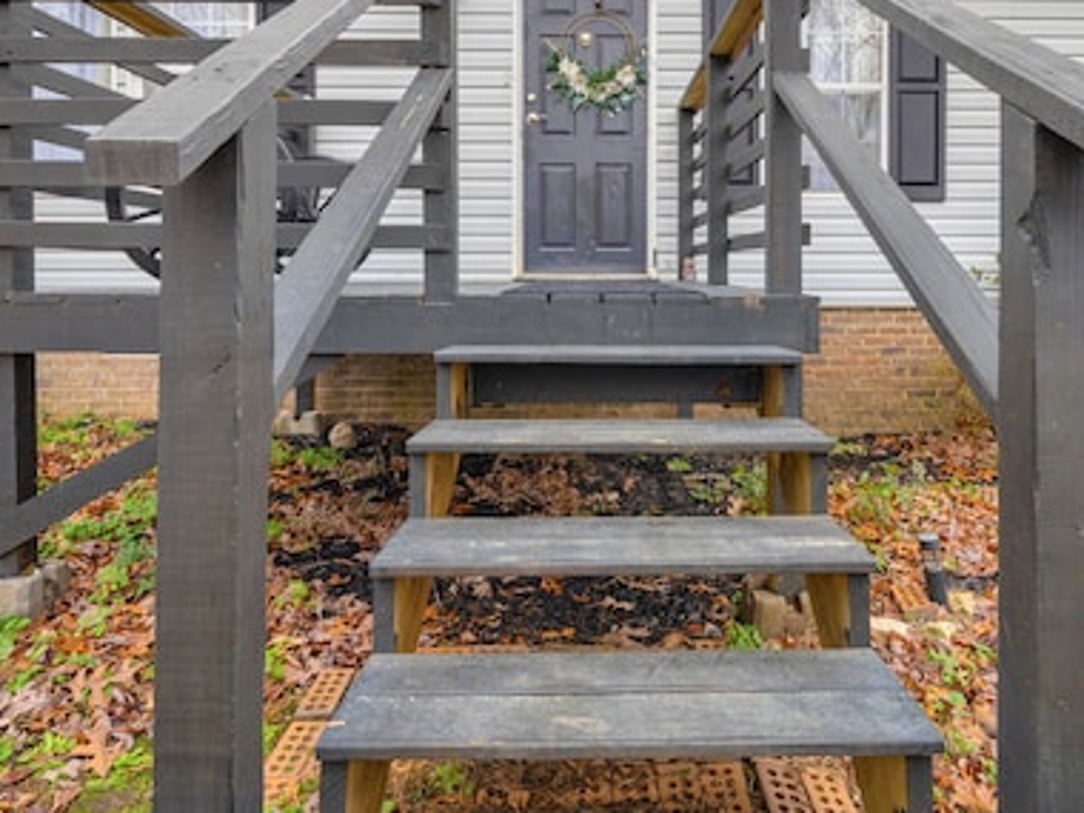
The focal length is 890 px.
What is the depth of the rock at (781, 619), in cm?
275.4
